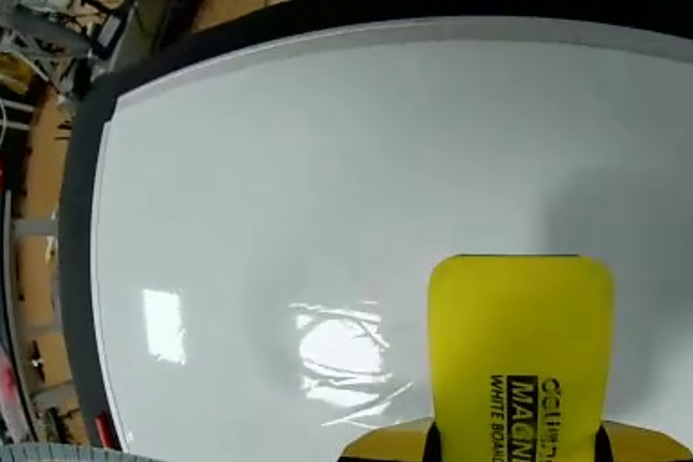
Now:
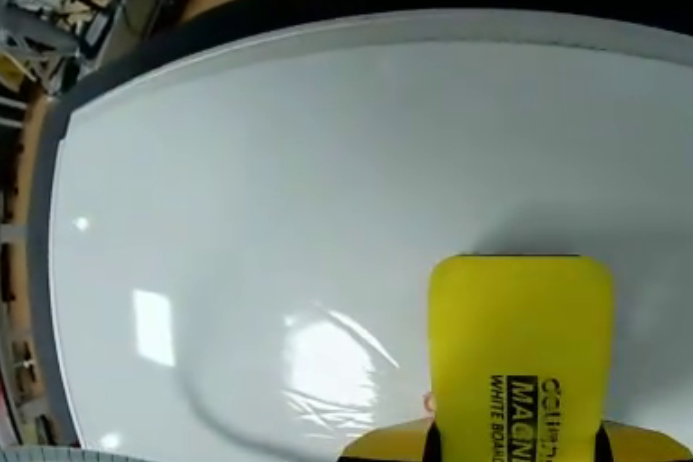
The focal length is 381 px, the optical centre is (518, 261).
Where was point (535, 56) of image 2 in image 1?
[547, 54]
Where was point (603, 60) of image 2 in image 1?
[598, 56]
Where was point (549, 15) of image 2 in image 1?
[557, 22]
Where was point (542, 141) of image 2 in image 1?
[554, 115]
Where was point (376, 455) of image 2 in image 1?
on the gripper
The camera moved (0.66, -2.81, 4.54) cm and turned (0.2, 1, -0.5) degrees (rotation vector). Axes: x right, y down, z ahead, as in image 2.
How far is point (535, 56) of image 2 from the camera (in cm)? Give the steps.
Same point in image 1: (547, 54)
Lens distortion: too large to triangulate
Estimated depth ≈ 13.0 cm
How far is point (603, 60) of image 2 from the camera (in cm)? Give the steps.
Same point in image 1: (598, 56)
Lens distortion: too large to triangulate
Estimated depth ≈ 13.0 cm
